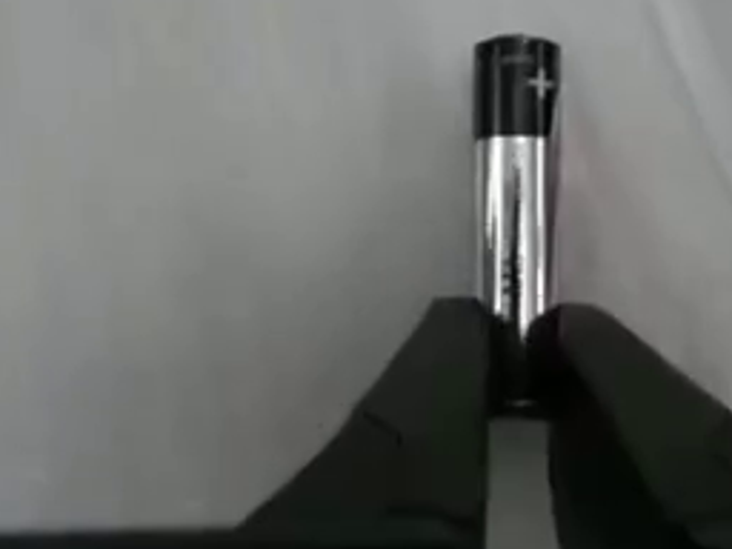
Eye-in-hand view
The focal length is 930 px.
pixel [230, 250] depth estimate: 10.9 centimeters
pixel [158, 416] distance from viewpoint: 11.0 centimeters
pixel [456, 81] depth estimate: 10.7 centimeters
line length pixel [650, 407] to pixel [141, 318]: 6.0 centimeters
